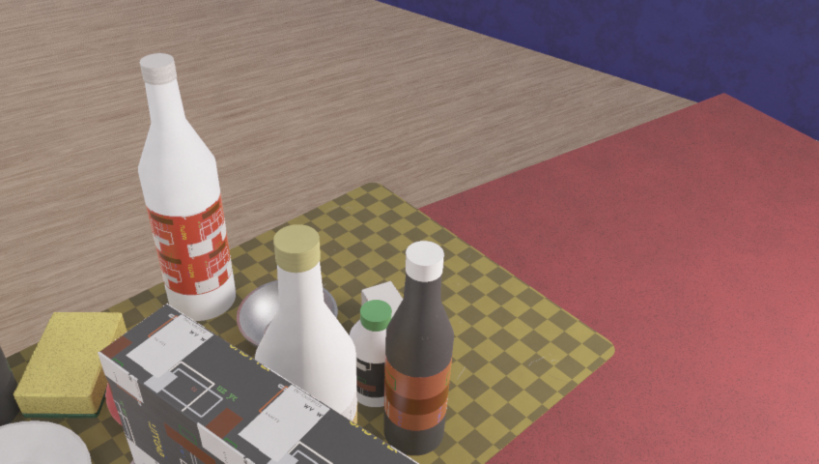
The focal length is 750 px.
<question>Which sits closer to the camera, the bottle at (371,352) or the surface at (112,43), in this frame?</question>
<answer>bottle at (371,352)</answer>
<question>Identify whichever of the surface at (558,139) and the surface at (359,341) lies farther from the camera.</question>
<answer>surface at (558,139)</answer>
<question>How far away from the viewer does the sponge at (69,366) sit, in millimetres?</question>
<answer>744</answer>
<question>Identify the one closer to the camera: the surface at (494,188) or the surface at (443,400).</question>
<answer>surface at (443,400)</answer>
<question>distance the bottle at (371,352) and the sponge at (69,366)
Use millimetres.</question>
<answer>304</answer>
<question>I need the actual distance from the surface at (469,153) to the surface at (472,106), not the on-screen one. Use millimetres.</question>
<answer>314</answer>
